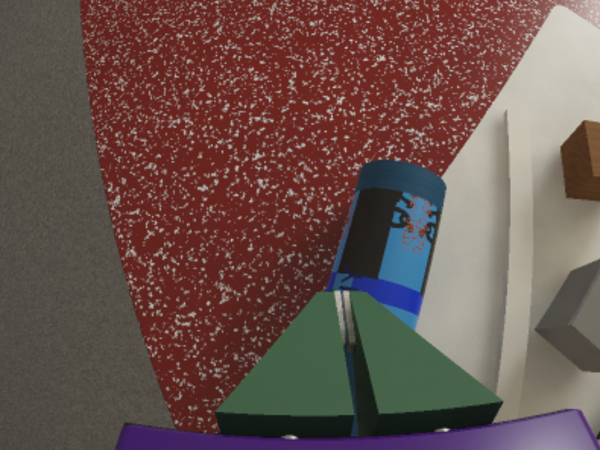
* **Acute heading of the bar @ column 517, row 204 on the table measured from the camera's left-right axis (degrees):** 80
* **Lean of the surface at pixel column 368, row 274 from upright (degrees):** 76
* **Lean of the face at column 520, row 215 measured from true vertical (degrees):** 90
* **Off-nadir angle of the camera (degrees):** 18
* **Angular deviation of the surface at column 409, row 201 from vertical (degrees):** 79
